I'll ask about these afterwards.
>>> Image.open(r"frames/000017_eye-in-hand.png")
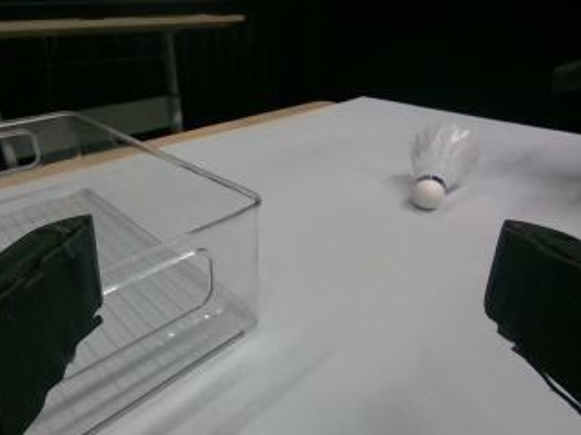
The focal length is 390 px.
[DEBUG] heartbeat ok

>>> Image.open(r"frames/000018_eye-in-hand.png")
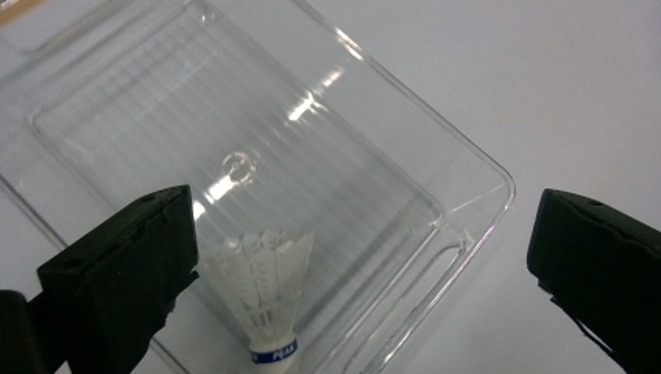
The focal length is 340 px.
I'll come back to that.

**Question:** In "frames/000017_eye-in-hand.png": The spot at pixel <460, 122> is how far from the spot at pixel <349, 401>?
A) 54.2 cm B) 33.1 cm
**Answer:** A) 54.2 cm

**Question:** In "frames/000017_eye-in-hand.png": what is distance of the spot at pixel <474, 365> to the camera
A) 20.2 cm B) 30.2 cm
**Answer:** A) 20.2 cm

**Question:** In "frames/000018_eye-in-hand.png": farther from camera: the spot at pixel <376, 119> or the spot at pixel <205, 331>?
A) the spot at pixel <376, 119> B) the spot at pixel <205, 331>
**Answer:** A) the spot at pixel <376, 119>

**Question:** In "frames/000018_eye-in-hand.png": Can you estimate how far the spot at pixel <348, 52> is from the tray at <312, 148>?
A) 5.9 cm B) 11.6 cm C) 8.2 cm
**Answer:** C) 8.2 cm

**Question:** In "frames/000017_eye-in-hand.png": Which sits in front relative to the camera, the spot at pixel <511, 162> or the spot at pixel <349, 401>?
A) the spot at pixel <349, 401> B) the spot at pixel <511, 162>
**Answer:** A) the spot at pixel <349, 401>

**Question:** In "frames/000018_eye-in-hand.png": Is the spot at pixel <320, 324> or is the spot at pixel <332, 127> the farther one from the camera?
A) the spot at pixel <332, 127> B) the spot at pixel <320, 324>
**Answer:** A) the spot at pixel <332, 127>

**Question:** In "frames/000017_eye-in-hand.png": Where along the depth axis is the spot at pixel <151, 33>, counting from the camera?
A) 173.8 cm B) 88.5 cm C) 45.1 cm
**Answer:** A) 173.8 cm

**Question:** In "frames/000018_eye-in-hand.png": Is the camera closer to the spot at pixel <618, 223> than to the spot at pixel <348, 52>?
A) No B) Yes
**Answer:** B) Yes

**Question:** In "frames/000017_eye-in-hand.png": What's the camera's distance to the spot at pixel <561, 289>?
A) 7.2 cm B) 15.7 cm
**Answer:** A) 7.2 cm

